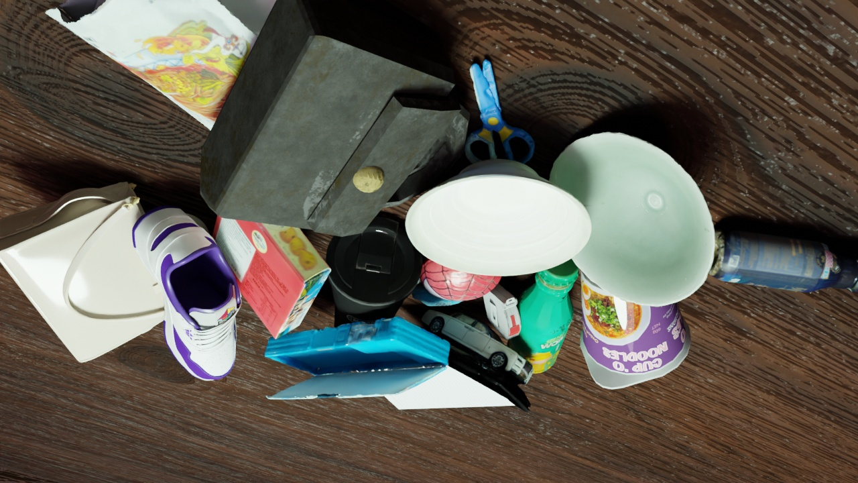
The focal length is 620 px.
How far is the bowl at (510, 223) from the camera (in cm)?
60.3
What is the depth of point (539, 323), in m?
0.708
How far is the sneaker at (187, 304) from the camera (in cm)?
71.9
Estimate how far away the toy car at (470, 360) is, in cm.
78.9
